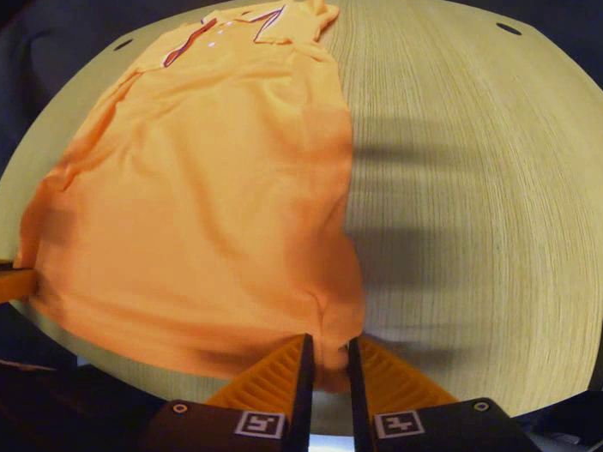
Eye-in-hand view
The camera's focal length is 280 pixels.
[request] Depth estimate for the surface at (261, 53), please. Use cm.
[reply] 23.3cm
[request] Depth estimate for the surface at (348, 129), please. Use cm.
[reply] 17.6cm
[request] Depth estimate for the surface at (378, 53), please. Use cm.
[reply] 21.9cm
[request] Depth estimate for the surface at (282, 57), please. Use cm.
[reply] 22.3cm
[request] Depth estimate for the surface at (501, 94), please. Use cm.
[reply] 17.9cm
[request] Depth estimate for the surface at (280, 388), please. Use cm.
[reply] 9.1cm
